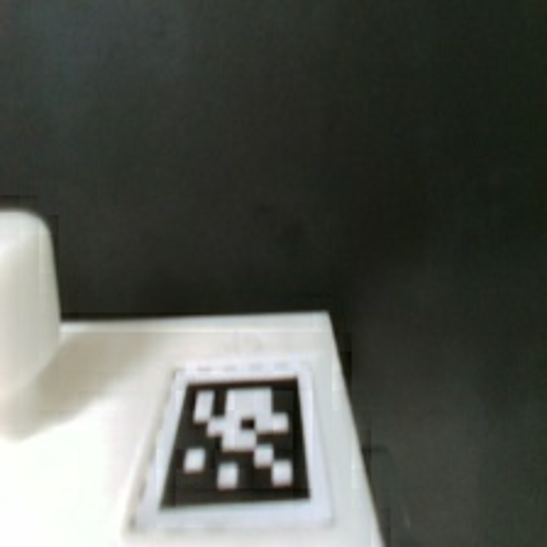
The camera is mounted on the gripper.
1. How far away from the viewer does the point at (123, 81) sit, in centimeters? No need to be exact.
Approx. 9 centimeters.
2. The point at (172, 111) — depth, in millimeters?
Approx. 91 millimeters.
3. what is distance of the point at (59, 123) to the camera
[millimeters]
Approx. 91 millimeters.
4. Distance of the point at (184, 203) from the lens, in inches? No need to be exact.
Approx. 4 inches.
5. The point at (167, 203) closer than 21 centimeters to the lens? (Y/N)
Y.
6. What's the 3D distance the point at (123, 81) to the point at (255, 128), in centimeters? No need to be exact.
Approx. 3 centimeters.
